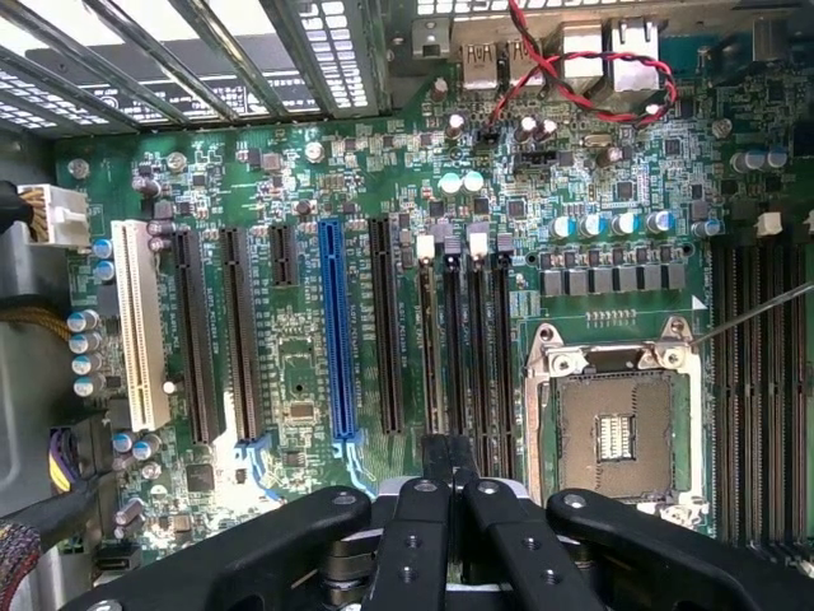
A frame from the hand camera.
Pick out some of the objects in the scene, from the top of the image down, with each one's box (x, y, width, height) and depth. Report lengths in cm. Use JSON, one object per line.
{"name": "green motherboard", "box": [57, 38, 757, 521], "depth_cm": 20.8}
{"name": "silver capacitor", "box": [131, 176, 31, 21], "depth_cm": 20.2}
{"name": "white power connector", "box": [18, 185, 72, 63], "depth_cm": 19.6}
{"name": "silver capacitor", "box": [645, 210, 29, 24], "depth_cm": 20.4}
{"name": "black expansion slot", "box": [369, 218, 35, 216], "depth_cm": 21.1}
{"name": "blue expansion slot", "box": [318, 219, 39, 221], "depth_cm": 21.2}
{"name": "white expansion slot", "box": [111, 220, 59, 210], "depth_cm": 20.2}
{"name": "black expansion slot", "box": [270, 225, 29, 63], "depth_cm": 20.5}
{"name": "black expansion slot", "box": [220, 228, 43, 212], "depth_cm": 20.9}
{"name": "black expansion slot", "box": [172, 229, 52, 215], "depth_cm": 20.7}
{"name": "black memory slot", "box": [492, 253, 24, 226], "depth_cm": 21.3}
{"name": "black memory slot", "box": [443, 255, 24, 180], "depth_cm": 21.4}
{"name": "black memory slot", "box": [418, 260, 27, 173], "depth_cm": 20.9}
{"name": "black memory slot", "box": [467, 260, 32, 217], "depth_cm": 21.5}
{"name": "silver capacitor", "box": [66, 309, 34, 25], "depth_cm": 20.7}
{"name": "silver capacitor", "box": [69, 331, 34, 24], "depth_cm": 20.7}
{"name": "silver capacitor", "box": [71, 353, 32, 23], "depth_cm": 20.8}
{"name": "silver capacitor", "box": [132, 433, 30, 28], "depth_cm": 21.1}
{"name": "silver capacitor", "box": [114, 496, 31, 30], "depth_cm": 21.8}
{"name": "silver capacitor", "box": [113, 516, 33, 24], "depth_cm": 21.0}

